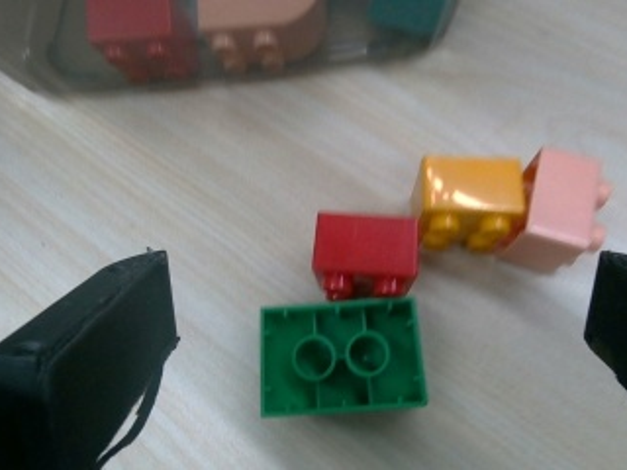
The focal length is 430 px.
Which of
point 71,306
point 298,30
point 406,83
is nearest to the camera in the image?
point 71,306

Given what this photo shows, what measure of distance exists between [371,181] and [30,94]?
16.1 cm

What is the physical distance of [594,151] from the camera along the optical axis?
16.6 centimetres

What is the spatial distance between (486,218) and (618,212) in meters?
0.068

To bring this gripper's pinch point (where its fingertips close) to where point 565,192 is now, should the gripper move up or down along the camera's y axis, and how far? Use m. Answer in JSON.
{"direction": "up", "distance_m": 0.020}

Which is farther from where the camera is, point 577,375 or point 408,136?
point 408,136

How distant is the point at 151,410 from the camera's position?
14.9 cm

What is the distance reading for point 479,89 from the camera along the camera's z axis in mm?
180

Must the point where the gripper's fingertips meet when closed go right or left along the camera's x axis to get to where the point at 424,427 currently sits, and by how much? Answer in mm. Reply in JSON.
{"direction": "right", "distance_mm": 20}

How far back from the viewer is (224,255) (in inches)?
6.53

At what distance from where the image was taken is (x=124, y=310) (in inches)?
2.82

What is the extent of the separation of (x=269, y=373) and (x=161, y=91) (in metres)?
0.135

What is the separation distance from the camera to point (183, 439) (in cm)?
14.5

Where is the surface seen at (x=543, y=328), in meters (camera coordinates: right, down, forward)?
(0.082, 0.033, 0.145)

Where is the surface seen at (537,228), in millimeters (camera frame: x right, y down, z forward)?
(68, -2, 125)

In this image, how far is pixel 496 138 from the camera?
6.76 inches

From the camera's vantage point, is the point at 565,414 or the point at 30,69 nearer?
the point at 565,414

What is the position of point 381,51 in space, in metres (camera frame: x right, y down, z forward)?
(0.029, -0.079, 0.182)

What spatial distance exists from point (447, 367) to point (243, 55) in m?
0.143

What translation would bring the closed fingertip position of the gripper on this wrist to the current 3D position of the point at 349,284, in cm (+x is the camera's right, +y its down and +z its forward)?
(-0.5, 0.9, 2.0)

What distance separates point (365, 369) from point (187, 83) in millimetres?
142

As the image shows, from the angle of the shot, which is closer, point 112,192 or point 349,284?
point 349,284

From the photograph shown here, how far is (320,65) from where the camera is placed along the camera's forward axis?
0.185m

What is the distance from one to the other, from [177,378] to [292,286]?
0.168ft

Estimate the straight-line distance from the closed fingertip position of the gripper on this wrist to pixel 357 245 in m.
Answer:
0.019

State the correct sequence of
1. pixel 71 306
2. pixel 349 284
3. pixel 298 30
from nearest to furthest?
pixel 71 306 < pixel 349 284 < pixel 298 30

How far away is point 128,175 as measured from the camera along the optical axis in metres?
0.182
